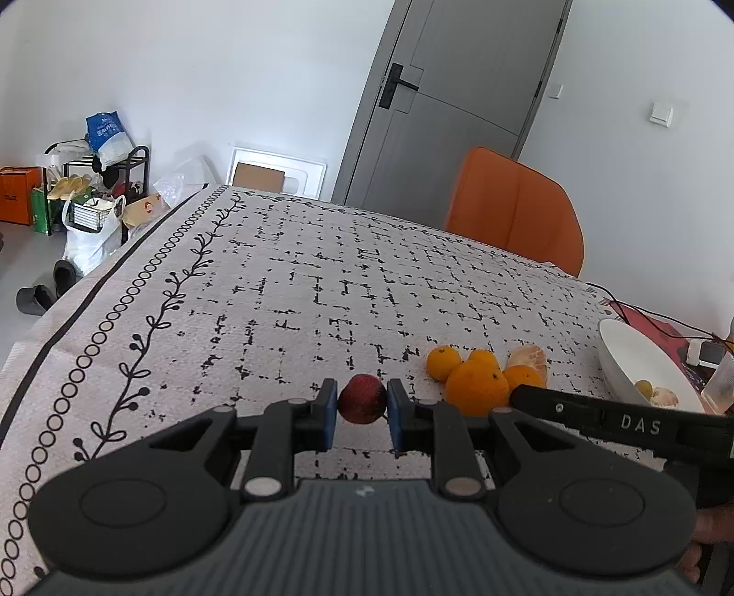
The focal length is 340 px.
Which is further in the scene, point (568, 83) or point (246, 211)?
point (568, 83)

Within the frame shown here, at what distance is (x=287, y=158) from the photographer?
149.3 cm

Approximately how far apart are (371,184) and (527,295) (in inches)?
53.59

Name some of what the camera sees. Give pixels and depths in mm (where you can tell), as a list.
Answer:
- plate (637, 366): 334 mm
- small dark red fruit (362, 398): 133 mm
- orange chair (513, 211): 798 mm
- rack (145, 174): 1391 mm
- small yellow fruit (644, 389)

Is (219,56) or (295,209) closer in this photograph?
(295,209)

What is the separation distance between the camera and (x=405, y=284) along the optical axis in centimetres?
33.0

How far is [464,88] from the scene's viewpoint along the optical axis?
1.370 metres

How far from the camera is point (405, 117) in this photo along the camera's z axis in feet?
4.733

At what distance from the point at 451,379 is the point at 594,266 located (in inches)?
46.88

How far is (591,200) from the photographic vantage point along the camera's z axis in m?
1.092

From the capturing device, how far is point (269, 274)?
279 millimetres

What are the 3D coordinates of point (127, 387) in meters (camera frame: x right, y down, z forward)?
(-0.128, 0.044, 0.149)

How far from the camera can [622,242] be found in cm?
93.3

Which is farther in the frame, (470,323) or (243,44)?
(243,44)

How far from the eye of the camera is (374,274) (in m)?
0.331

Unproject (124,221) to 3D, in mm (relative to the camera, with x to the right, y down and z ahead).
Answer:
(-1059, -374, 1201)

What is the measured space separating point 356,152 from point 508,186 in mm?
964

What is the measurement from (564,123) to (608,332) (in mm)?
1415
